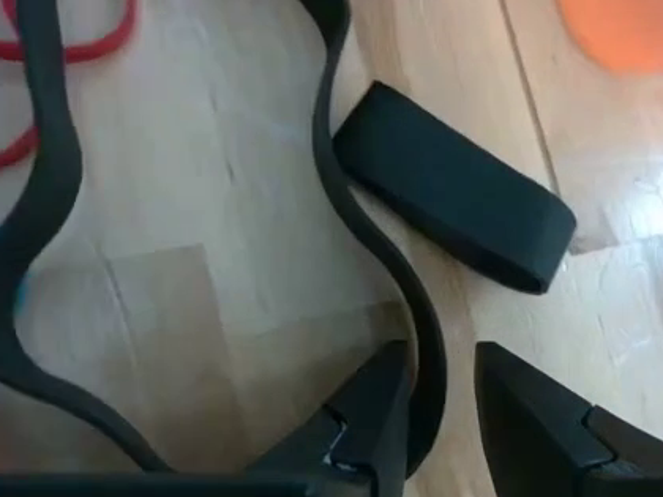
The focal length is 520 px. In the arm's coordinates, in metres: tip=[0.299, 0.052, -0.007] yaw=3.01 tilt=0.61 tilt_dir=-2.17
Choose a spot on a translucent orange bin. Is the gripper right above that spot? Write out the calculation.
Translucent orange bin: pixel (636, 33)
Spot straight below the gripper: (445, 368)
Gap right in the image: about 0.049 m
Gap up in the image: about 0.084 m
Image right, in the arm's axes = (cos(yaw), sin(yaw)) = (cos(3.01), sin(3.01)) = (-0.991, 0.131)
Image up, in the arm's axes = (-sin(yaw), cos(yaw)) = (-0.131, -0.991)
Move = gap right * image right + gap up * image up = 0.049 * (-0.991, 0.131) + 0.084 * (-0.131, -0.991) = (-0.060, -0.077) m
Target = tip + move = (0.299, 0.052) + (-0.060, -0.077) = (0.239, -0.025) m
Distance to move = sqrt((-0.060)^2 + (-0.077)^2) = 0.098 m
Lined up (within 0.02 m)? 0.098 >= 0.02, so no
